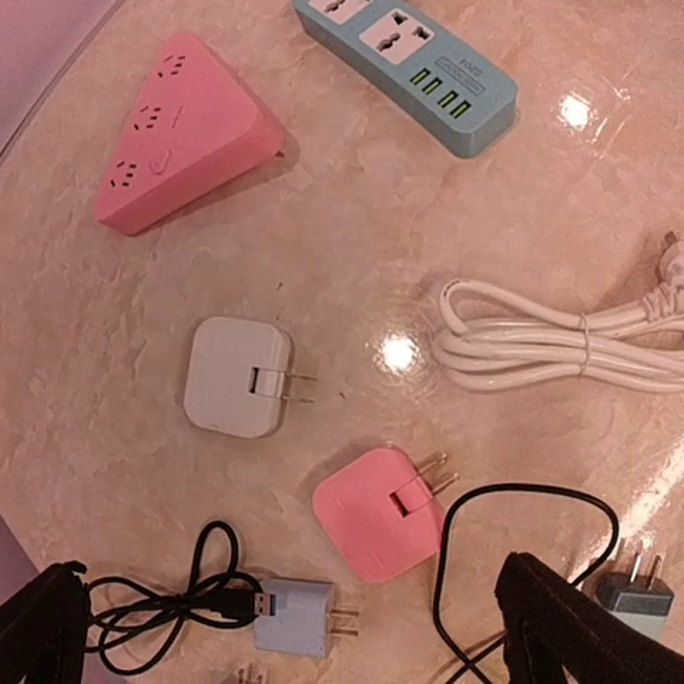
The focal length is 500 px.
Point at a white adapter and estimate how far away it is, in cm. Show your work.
Position in the image: (240, 356)
Edges: (228, 433), (247, 321)
Apparent size = sqrt((247 - 228)^2 + (433 - 321)^2) = 114 px
Physical size: about 6.4 cm
Depth = focal length * physical size / apparent size = 500 * 6.4 / 114 = 28.1 cm
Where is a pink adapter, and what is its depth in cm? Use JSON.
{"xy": [198, 131], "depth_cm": 27.5}
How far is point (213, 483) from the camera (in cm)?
29.8
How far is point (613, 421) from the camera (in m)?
0.224
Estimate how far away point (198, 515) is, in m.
0.299
